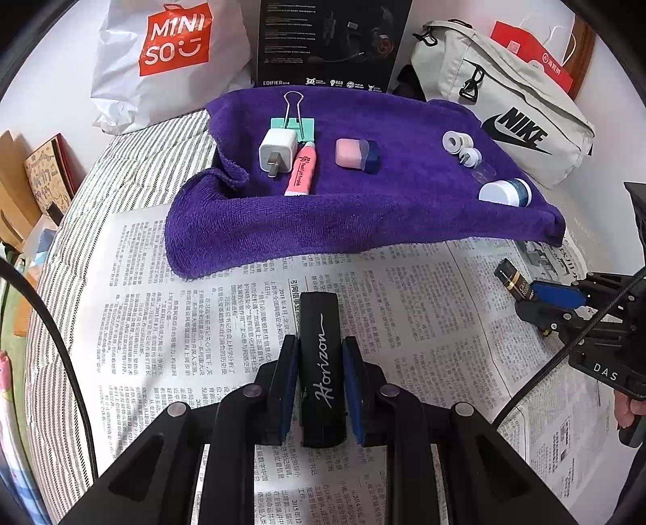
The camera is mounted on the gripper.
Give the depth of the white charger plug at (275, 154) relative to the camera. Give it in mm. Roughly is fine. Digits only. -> 167
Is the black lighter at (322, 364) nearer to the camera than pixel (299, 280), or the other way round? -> black lighter at (322, 364)
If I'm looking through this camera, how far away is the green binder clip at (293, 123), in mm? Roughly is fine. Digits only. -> 198
